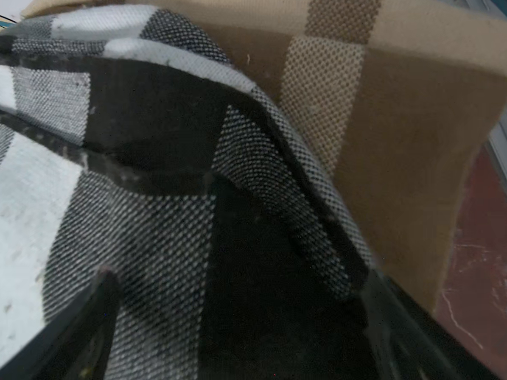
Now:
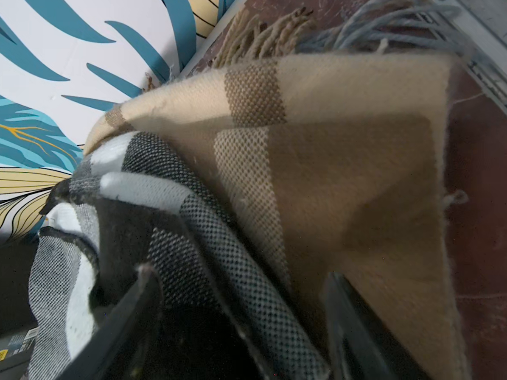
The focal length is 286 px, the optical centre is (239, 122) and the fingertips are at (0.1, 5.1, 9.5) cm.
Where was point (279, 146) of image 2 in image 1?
[376, 65]
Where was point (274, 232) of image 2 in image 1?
[332, 144]
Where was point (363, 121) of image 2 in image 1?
[459, 65]
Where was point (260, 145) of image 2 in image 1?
[356, 58]
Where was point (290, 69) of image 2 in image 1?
[399, 0]
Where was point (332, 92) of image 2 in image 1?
[437, 33]
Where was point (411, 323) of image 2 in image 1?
[422, 233]
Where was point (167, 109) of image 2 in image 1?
out of view
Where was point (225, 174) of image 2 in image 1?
[295, 78]
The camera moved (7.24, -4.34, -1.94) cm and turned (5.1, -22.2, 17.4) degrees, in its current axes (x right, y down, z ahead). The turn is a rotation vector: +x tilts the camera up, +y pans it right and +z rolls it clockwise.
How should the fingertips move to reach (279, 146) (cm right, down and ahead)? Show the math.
Match in image 1: (376, 65)
Lens distortion: small
Without the rotation = (376, 65) rotated by (-5.1, 22.2, -17.4) degrees = (515, 8)
Parallax in x = 515 - 279 = 236 px
Pixels from centre = 515 - 239 = 276 px
Depth = (focal length * move right - pixels from centre * move ahead) / parallax = (286 * 7.24 - 276 * (-1.94)) / 236 = (2070.64 - (-535.44)) / 236 = 2606.08 / 236 = 11.0 cm
Right of the camera = (x - centre x) * depth / focal length = (279 - 239) * 11.0 / 286 = 1.5 cm
Down from the camera = (y - centre y) * depth / focal length = (146 - 122) * 11.0 / 286 = 0.9 cm
Offset = (right, down, depth) - fingertips = (1.5, 0.9, 11.0) - (0.1, 5.1, 9.5) = (1.4, -4.2, 1.5) cm
Would closing now pinch that exact spot? no
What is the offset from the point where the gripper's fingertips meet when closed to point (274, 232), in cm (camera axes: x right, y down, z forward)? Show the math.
Match in image 1: (332, 144)
Lens distortion: small
Without the rotation = (332, 144) rotated by (-5.1, 22.2, -17.4) degrees = (488, 122)
Parallax in x = 488 - 274 = 214 px
Pixels from centre = 488 - 239 = 249 px
Depth = (focal length * move right - pixels from centre * move ahead) / parallax = (286 * 7.24 - 249 * (-1.94)) / 214 = (2070.64 - (-483.06)) / 214 = 2553.7 / 214 = 11.9 cm
Right of the camera ~ 1.4 cm
Down from the camera ~ 4.2 cm
Offset = (right, down, depth) - fingertips = (1.4, 4.2, 11.9) - (0.1, 5.1, 9.5) = (1.3, -0.9, 2.4) cm
Would closing now pinch that exact spot? no
